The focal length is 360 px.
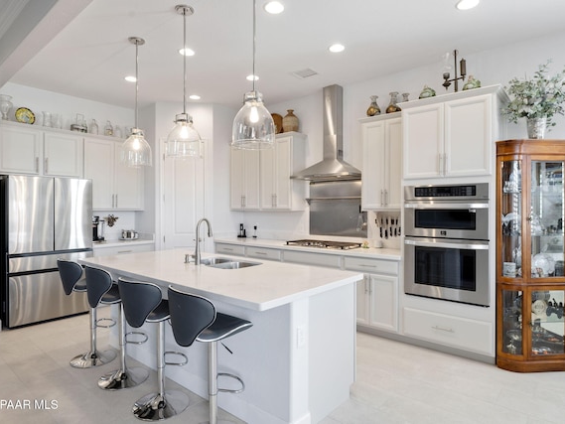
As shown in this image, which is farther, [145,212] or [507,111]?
[145,212]

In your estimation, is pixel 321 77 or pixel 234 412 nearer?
pixel 234 412

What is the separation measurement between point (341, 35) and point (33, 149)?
153 inches

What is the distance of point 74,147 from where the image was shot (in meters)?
4.81

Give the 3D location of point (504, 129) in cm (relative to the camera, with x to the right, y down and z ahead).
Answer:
(214, -79, 352)

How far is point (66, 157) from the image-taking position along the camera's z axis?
473cm

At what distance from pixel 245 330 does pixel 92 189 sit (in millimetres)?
3675

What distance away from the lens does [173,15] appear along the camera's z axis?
2945mm

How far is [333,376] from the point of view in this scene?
2.43 m

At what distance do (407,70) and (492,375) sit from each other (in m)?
3.21

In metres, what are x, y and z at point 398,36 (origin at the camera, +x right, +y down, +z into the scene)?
(1.06, -1.61, 3.32)

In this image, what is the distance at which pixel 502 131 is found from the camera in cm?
347

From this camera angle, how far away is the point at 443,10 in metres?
2.88

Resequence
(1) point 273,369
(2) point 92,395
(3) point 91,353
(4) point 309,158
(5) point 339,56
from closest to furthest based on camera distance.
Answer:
1. (1) point 273,369
2. (2) point 92,395
3. (3) point 91,353
4. (5) point 339,56
5. (4) point 309,158

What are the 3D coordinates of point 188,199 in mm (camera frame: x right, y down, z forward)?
(-1413, -194, 5397)

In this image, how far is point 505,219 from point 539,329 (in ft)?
3.17

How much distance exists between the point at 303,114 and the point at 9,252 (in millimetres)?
3998

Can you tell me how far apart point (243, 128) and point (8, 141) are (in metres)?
3.51

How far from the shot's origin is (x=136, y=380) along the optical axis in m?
2.81

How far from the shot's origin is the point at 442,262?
3.43 meters

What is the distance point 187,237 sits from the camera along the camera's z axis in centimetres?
539

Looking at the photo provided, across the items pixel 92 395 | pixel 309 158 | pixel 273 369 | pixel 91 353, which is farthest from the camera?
pixel 309 158

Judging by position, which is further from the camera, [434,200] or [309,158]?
[309,158]
